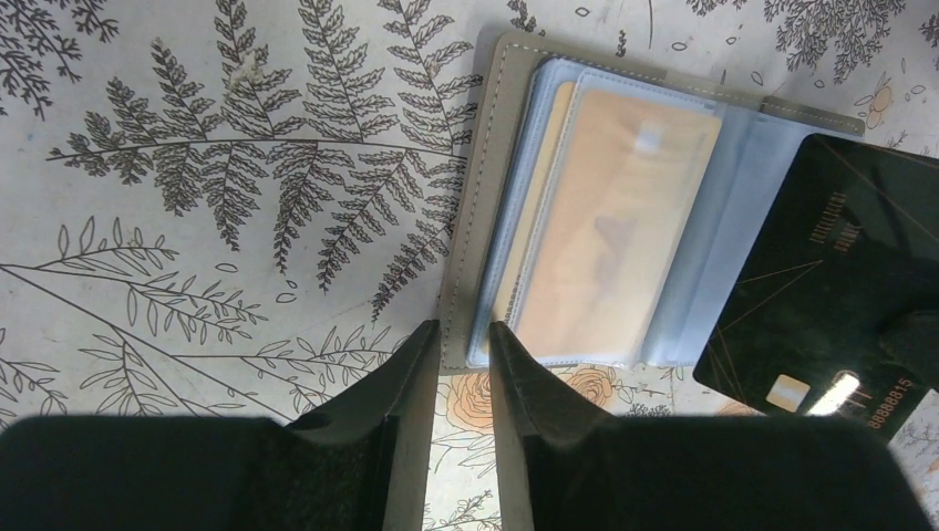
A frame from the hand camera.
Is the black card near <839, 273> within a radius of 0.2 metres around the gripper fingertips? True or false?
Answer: true
